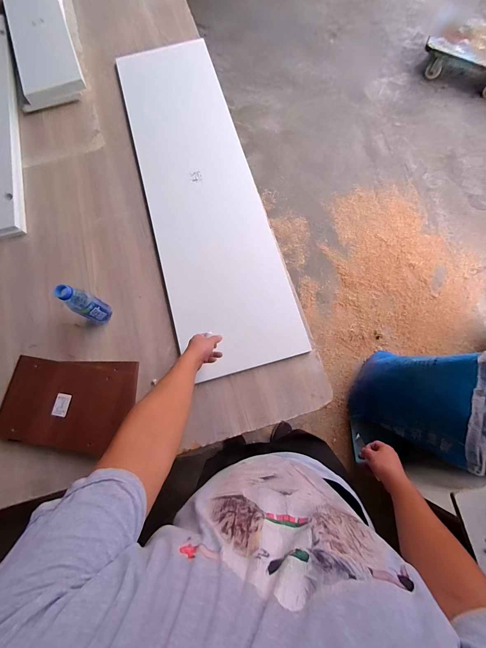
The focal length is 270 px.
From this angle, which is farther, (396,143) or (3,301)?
(396,143)

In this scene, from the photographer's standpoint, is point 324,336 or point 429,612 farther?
point 324,336

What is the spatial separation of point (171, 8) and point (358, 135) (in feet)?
4.501

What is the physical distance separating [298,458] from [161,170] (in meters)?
1.065

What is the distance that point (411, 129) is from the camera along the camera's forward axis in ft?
6.702

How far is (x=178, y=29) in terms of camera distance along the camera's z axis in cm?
132.6

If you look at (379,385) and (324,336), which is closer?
(379,385)

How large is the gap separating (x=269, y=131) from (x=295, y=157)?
0.314 m

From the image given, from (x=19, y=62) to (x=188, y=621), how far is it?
1919mm

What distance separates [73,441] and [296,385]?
26.34 inches

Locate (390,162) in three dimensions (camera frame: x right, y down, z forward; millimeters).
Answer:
(1049, -1148, 1941)

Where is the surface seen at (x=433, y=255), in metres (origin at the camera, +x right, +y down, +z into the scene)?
(1.187, -0.426, 1.707)

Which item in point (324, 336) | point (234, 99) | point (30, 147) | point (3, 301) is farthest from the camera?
point (234, 99)

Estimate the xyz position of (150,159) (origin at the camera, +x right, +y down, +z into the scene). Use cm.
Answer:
(-35.3, -62.7, 104.4)

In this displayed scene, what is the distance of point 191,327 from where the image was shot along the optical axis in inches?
33.87

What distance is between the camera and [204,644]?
0.588 ft

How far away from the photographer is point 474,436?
2.861 ft

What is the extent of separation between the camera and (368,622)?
0.200 metres

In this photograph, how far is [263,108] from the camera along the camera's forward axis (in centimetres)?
211.5

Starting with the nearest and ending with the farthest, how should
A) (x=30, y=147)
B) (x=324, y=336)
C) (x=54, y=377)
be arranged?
(x=54, y=377) < (x=30, y=147) < (x=324, y=336)

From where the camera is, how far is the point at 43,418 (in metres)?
0.786

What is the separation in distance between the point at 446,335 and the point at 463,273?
0.420m

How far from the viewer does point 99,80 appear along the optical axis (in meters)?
1.195
